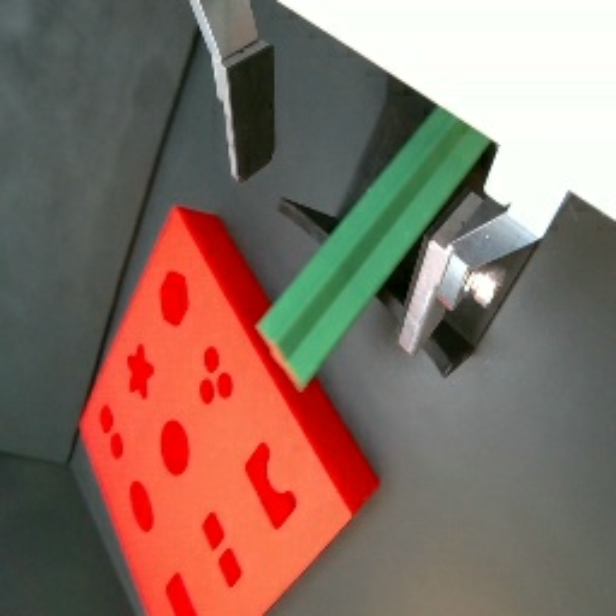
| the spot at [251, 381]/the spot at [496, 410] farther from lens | The spot at [251, 381] |
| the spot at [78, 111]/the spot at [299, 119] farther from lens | The spot at [78, 111] |
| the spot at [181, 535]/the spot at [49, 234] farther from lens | The spot at [49, 234] |
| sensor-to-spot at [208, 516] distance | 300 mm |
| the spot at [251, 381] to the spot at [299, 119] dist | 162 mm |
